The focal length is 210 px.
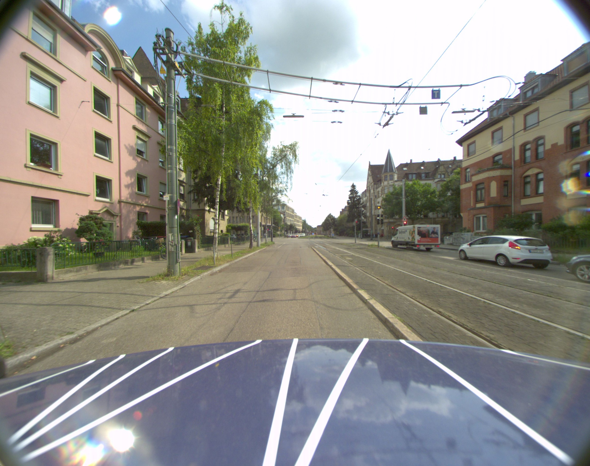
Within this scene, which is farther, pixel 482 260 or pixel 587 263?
pixel 482 260

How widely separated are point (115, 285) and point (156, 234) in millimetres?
10864

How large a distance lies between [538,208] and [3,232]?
3860 cm

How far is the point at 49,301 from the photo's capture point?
508 centimetres

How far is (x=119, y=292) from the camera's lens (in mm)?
5931

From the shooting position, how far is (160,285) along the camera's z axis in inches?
268

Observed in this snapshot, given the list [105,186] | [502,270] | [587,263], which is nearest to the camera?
[587,263]

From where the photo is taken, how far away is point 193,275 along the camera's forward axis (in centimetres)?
824

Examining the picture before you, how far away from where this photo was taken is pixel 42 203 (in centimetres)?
1120

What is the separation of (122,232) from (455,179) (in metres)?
50.9

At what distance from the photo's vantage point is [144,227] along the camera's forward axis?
50.9 feet

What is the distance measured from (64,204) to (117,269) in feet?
24.5

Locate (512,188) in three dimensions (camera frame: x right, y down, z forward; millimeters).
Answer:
(23515, -5120, 22516)

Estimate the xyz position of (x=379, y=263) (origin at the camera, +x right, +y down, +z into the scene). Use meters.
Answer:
(4.22, 1.41, 10.52)

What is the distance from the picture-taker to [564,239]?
50.9ft

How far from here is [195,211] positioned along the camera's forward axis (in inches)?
1016

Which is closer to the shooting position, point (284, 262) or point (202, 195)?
point (284, 262)

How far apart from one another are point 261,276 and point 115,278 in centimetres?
525

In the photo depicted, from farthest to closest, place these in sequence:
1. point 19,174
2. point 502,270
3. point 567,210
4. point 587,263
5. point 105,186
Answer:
point 567,210 > point 105,186 > point 19,174 > point 502,270 > point 587,263

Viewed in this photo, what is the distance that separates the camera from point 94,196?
45.7 ft

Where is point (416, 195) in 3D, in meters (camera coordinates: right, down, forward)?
(25.45, -8.47, 43.80)

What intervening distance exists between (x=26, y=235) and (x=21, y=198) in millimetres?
1814
